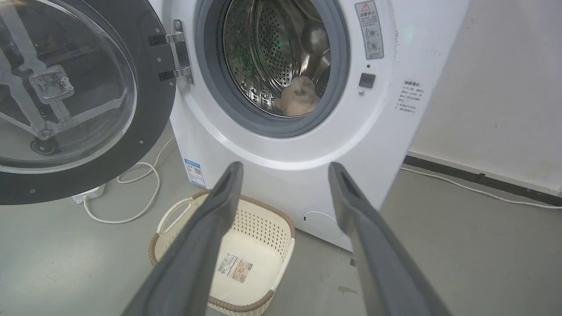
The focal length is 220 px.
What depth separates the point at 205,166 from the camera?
68.7 centimetres

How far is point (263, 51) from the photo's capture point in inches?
32.52

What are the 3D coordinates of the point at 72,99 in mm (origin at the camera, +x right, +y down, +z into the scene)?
(-352, -96, 352)

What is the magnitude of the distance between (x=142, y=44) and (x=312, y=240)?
0.650 m

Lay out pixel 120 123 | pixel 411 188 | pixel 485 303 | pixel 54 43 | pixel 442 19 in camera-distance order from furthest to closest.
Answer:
pixel 411 188, pixel 485 303, pixel 120 123, pixel 54 43, pixel 442 19

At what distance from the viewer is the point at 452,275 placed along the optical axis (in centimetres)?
56.8

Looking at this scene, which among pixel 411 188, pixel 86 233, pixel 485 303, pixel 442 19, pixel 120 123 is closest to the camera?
pixel 442 19

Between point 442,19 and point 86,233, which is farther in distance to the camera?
point 86,233

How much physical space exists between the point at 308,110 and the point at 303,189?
0.219 meters

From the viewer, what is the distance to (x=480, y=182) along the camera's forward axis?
830 millimetres

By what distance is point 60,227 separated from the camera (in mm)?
664

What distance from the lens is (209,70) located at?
500 mm

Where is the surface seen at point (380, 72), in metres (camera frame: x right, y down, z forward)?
(0.161, -0.134, 0.341)

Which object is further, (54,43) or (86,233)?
(86,233)

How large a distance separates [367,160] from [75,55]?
1.746 feet

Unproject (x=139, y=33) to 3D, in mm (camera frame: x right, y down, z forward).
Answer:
(-271, -239, 408)

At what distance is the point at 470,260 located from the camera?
60.0 centimetres

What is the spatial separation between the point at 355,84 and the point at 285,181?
288 millimetres

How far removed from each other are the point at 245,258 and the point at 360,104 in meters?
0.498

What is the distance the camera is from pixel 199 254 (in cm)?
6.6

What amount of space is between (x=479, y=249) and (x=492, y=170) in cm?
35.6

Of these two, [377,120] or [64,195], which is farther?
[64,195]

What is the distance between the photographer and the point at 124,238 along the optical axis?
2.113ft
